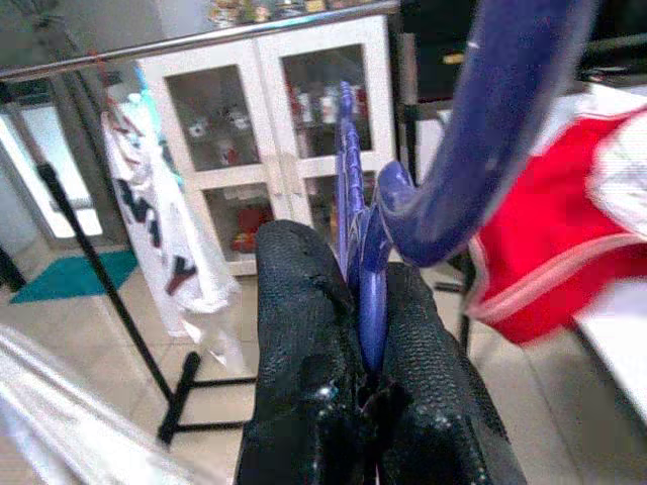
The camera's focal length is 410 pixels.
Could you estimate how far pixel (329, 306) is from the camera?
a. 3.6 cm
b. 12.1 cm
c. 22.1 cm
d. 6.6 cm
d
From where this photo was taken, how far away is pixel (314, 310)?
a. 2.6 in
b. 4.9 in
a
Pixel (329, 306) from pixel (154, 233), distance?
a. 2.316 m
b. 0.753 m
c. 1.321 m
b
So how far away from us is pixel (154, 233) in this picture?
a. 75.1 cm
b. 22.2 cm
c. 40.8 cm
a
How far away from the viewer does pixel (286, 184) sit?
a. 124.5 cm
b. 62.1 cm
a
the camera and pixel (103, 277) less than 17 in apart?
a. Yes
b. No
b
